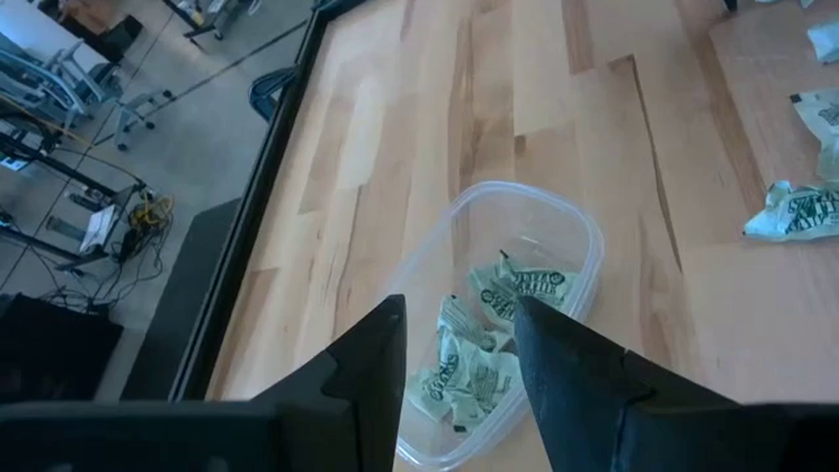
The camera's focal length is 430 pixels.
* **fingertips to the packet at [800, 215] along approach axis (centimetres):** 8.7
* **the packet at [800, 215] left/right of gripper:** right
